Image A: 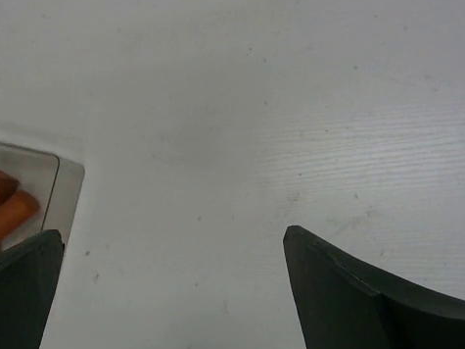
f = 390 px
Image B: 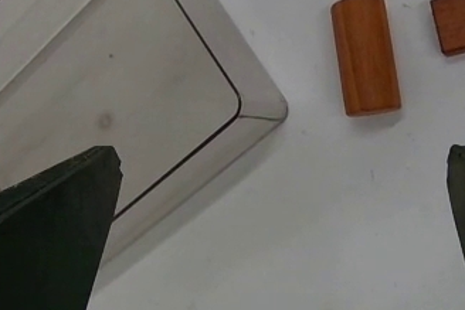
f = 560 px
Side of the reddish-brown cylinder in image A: left.
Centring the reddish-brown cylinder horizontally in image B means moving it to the left.
